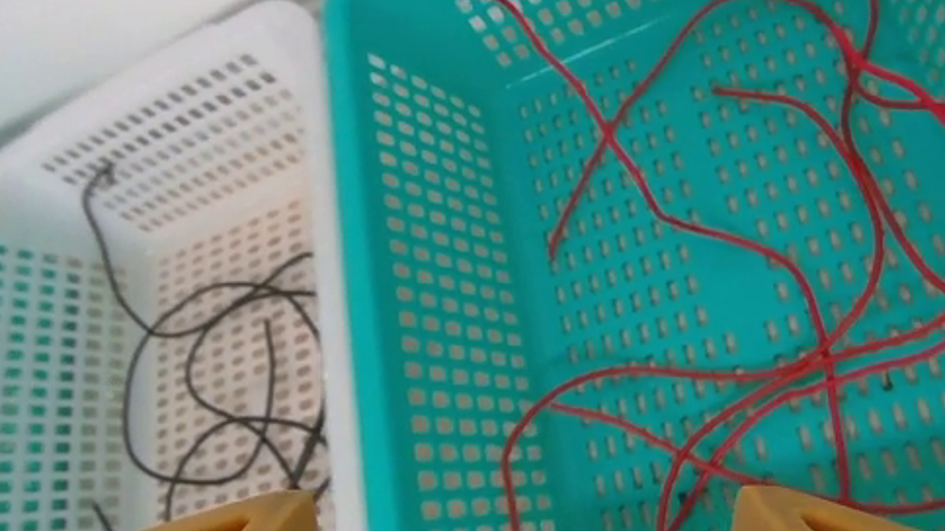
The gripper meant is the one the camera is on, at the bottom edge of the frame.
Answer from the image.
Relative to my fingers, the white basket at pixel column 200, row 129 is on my left.
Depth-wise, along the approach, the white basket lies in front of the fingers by fourteen inches.
